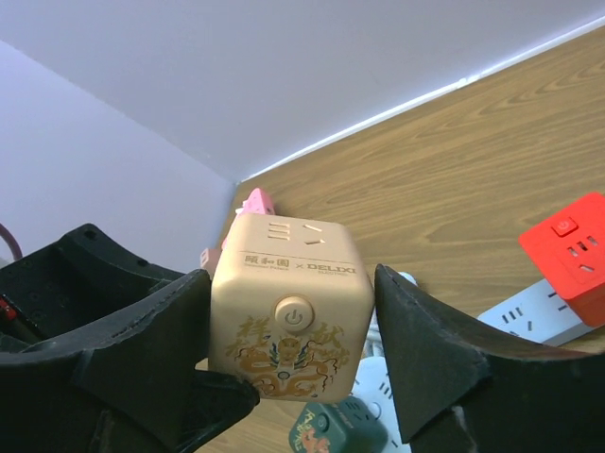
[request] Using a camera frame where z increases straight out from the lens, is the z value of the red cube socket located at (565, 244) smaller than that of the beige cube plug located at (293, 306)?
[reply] No
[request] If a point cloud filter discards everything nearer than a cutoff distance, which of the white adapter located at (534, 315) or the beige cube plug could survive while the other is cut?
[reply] The white adapter
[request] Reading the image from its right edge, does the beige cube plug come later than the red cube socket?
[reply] Yes
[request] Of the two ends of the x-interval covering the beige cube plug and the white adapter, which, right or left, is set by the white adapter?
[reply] Right
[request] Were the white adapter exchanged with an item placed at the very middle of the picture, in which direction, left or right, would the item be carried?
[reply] Right
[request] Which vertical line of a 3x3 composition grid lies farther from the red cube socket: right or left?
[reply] Left
